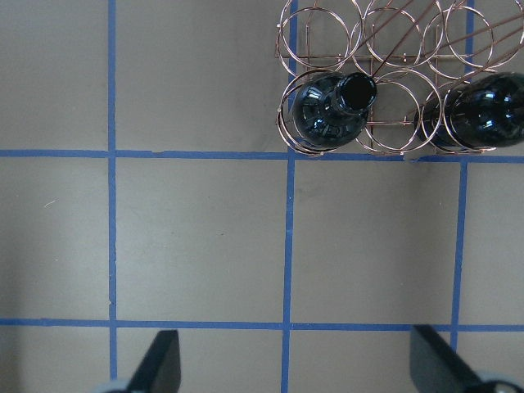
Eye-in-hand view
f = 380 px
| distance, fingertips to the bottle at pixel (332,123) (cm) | 21.9 |
